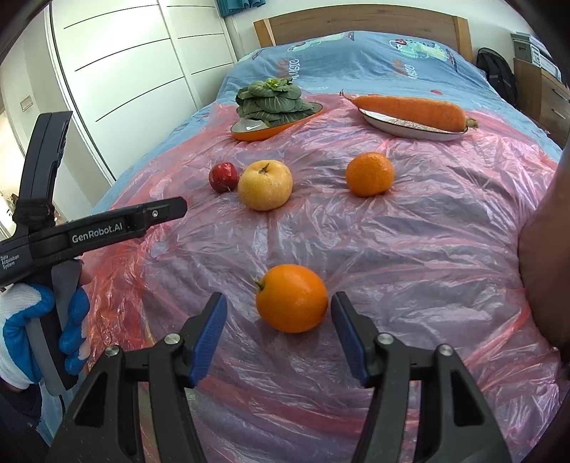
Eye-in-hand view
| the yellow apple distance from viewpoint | 19 centimetres |
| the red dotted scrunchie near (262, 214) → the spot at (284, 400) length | red dotted scrunchie not found |
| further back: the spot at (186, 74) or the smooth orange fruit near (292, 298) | the spot at (186, 74) |
